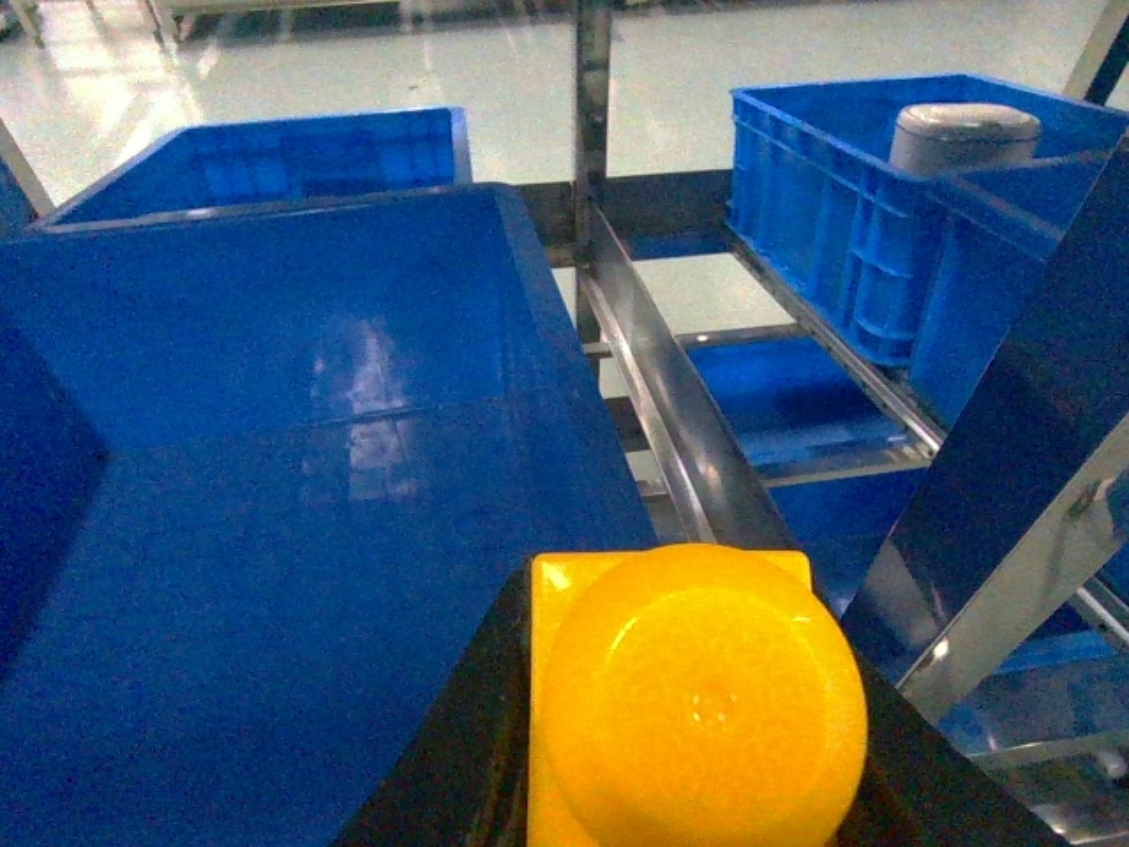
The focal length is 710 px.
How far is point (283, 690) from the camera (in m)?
0.374
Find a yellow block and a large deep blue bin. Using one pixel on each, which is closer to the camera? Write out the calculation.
Yellow block: pixel (695, 708), depth ≈ 6.2 cm
Large deep blue bin: pixel (263, 442), depth ≈ 52.3 cm
Compare the depths: 6.2 < 52.3
Answer: yellow block
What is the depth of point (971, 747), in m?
0.352
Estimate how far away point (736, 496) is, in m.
0.474
